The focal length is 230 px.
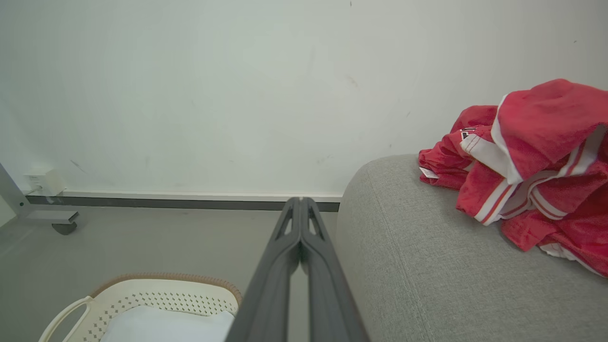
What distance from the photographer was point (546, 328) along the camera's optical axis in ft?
0.54

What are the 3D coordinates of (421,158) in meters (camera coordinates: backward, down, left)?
(-0.355, -0.047, -0.183)

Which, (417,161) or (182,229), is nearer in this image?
(417,161)

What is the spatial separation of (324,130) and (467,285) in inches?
20.57

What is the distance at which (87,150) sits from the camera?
72.1cm

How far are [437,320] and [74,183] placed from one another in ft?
3.68

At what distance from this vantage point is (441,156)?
0.31m

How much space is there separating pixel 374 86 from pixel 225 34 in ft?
1.24

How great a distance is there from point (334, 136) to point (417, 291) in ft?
1.66

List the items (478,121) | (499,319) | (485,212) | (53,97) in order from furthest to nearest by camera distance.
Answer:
(53,97)
(478,121)
(485,212)
(499,319)

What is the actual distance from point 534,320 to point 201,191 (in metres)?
0.83

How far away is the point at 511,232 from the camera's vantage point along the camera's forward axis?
22.5 cm

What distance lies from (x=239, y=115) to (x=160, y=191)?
1.370 feet

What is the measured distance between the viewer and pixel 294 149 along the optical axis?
69.3 cm

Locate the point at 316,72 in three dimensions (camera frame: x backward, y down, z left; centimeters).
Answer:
(-57.2, -28.8, -3.3)

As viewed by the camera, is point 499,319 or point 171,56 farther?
point 171,56

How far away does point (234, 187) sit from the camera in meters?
0.78

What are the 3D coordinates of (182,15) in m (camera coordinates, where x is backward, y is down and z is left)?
(-0.515, -0.398, 0.277)

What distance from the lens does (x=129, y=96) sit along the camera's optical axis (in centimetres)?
62.1

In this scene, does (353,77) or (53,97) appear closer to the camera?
(353,77)

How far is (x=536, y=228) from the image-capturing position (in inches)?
8.33

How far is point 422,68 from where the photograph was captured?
0.55m

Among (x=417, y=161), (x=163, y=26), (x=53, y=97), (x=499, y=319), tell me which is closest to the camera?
(x=499, y=319)
